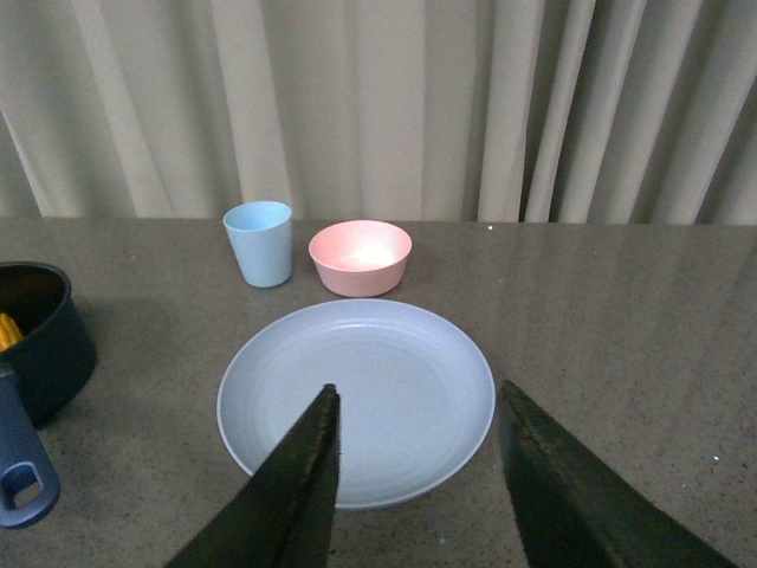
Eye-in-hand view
What is the projected distance from the fingertips to the plate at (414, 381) along the approach direction in m? 0.246 metres
